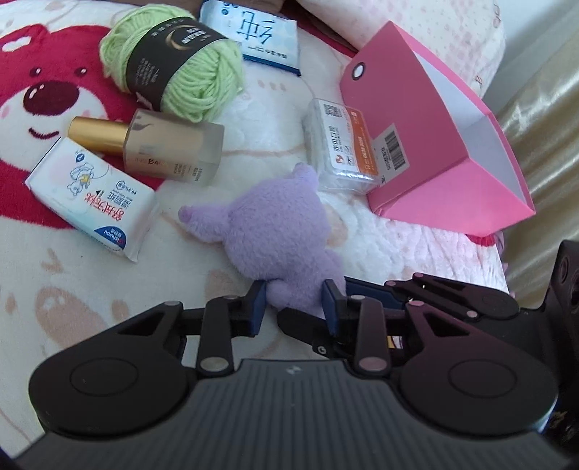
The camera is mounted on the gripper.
(1) What's the front-to-back distance from the spot at pixel 371,329 to the spot at pixel 249,139, relative to the camera in mm?
Solution: 134 mm
(2) What's the camera's distance to the purple plush toy near 279,239 in mm?
Solution: 150 mm
(3) Which one is more distant from the lens: the point near 90,275 or the pink box near 445,145?
Solution: the pink box
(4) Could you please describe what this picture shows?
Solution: A black gripper is at a soft purple toy on a patterned cloth, surrounded by a ball of yarn, a small bottle, a few small packets and an open box.
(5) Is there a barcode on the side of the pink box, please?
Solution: Yes, on a white label.
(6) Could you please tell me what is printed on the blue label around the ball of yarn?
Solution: The yarn's label is black, not blue, and its print is hard to read.
